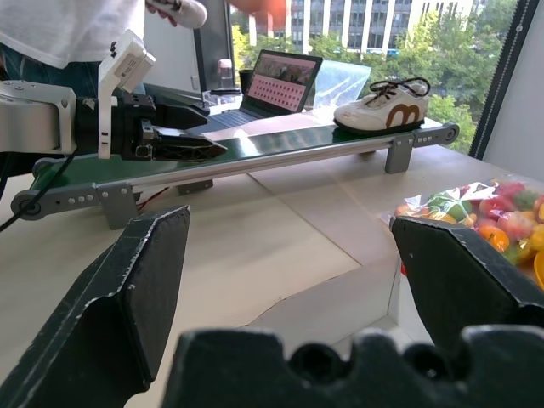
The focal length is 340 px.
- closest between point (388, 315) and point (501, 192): Point (388, 315)
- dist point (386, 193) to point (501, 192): 0.152 meters
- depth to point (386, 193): 0.512 meters
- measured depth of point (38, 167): 0.422 meters
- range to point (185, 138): 0.372 meters
